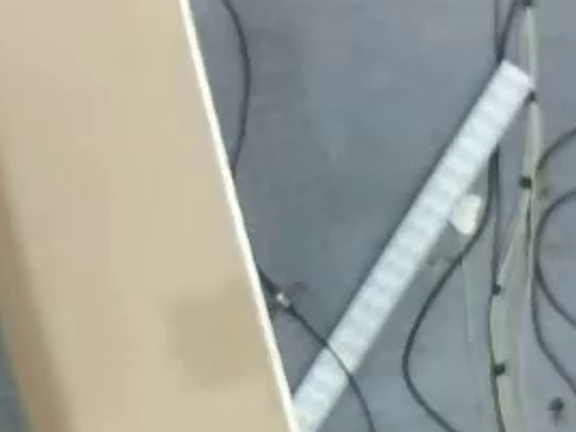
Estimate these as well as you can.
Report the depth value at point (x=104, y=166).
34.7 cm from the camera.
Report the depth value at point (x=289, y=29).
124.2 cm from the camera.
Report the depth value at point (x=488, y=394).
125.0 cm from the camera.
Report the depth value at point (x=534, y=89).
125.2 cm from the camera.
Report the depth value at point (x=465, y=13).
125.1 cm from the camera.
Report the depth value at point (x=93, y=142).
34.7 cm from the camera.
